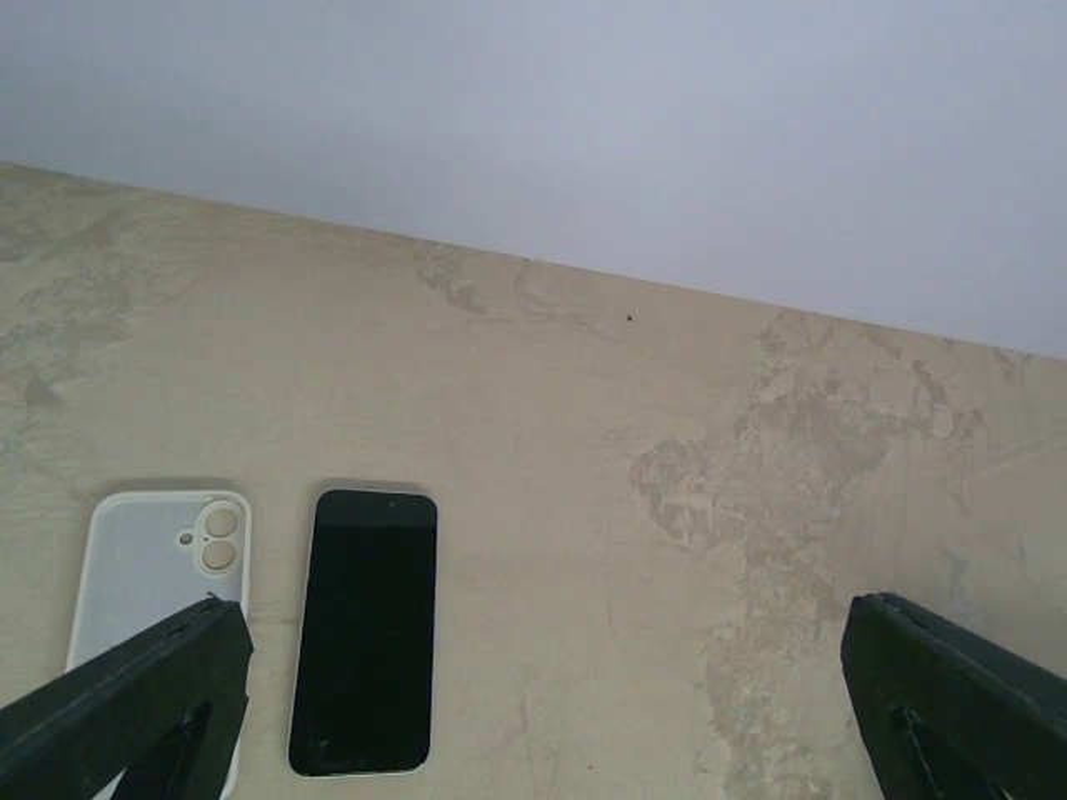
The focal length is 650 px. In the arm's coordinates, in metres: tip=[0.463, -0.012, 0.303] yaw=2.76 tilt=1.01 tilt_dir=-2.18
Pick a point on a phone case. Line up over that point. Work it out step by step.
Phone case: at (164, 550)
Going straight down, the gripper lands at: (360, 737)
Error right in the picture: about -0.111 m
Error up in the picture: about 0.085 m
Picture right, in the arm's axes = (cos(yaw), sin(yaw)) = (cos(2.76), sin(2.76)) = (-0.928, 0.372)
Picture up, in the arm's axes = (-sin(yaw), cos(yaw)) = (-0.372, -0.928)
Move = error right * picture right + error up * picture up = -0.111 * (-0.928, 0.372) + 0.085 * (-0.372, -0.928) = (0.071, -0.120) m
Goal = tip + move = (0.463, -0.012) + (0.071, -0.120) = (0.534, -0.132) m
Length of the move = sqrt(0.071^2 + (-0.120)^2) = 0.139 m
Lined up before moving (within 0.02 m)? 0.139 >= 0.02, so no
